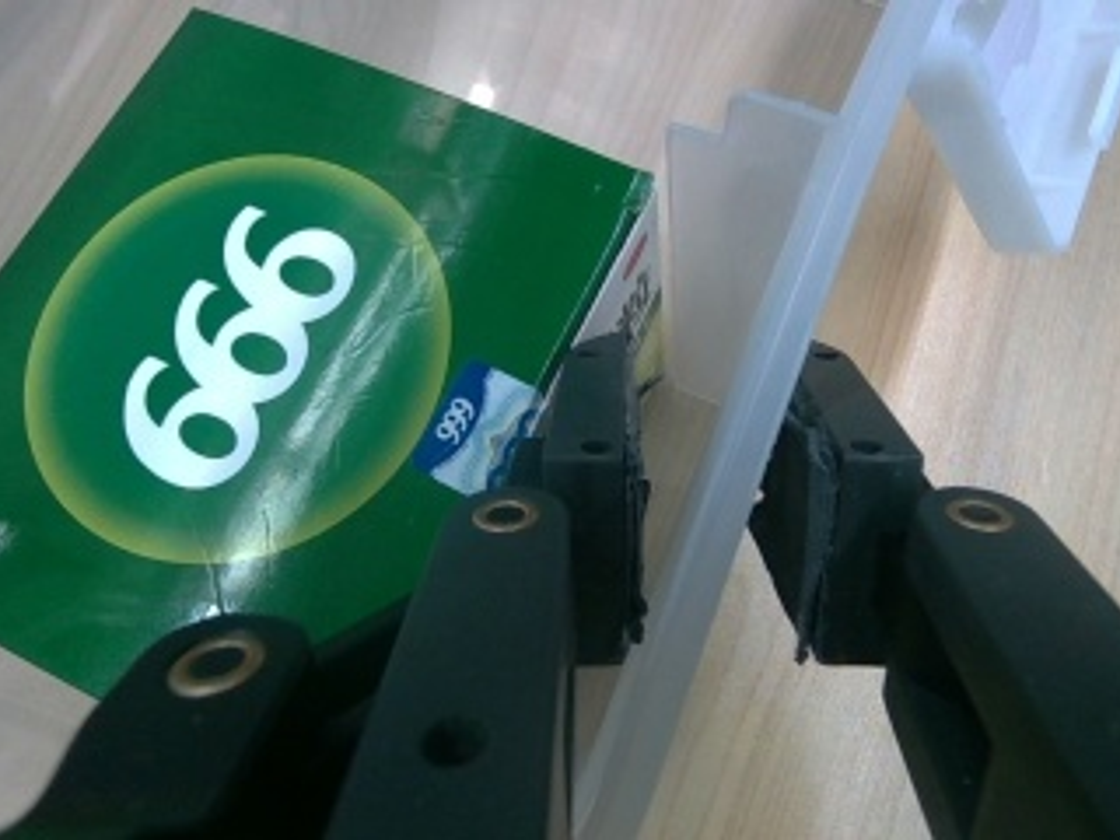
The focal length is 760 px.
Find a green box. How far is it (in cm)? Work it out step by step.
Location: (239, 372)
Edge pixels: (46, 668), (468, 106)
Span in pixels = sqrt((468 - 46)^2 + (668 - 106)^2) = 703 px
Real span ≈ 8.4 cm
Distance from the camera = focal length * real span / span in pixels = 760 * 8.4 / 703 = 9.1 cm
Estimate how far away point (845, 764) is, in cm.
15.3
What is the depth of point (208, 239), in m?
0.097
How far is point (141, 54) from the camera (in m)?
0.205
